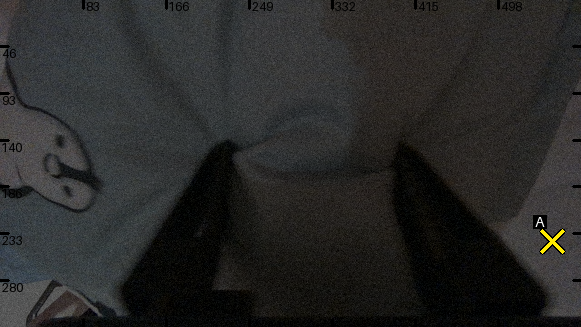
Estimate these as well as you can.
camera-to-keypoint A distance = 175 millimetres.
